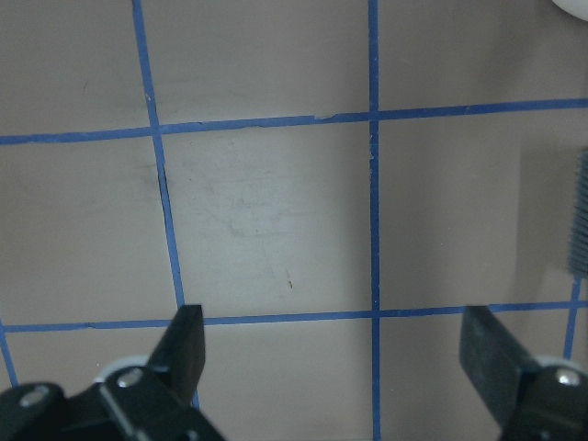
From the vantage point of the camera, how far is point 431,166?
18.44 inches

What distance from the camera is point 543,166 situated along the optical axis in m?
0.466

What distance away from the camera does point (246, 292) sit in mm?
500

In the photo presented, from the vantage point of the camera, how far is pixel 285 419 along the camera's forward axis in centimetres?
52.7

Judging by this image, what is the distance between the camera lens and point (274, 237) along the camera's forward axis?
19.16 inches

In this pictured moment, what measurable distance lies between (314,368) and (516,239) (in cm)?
28.0

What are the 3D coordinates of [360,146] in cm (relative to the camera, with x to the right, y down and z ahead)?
(6.8, -8.0, 46.5)

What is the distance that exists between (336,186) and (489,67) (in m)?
0.202

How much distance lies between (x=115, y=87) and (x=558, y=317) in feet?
1.858

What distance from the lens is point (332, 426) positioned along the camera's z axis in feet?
1.732

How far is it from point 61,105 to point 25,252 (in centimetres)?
17.7

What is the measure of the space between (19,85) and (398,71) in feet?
1.343

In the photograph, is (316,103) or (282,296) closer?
(316,103)

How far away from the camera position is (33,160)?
477 millimetres

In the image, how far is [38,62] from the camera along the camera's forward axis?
0.455 metres

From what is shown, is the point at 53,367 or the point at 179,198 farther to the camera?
the point at 53,367

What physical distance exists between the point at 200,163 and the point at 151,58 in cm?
12.1

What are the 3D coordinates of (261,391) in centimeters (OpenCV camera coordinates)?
(-4.5, 21.2, 52.1)

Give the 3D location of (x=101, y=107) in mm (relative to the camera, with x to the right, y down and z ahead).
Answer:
(-215, -122, 463)

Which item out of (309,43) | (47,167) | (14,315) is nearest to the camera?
(309,43)

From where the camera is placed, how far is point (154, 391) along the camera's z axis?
0.313ft

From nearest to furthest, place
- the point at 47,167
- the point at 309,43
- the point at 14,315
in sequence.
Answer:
the point at 309,43 < the point at 47,167 < the point at 14,315

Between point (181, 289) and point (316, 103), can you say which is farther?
point (181, 289)
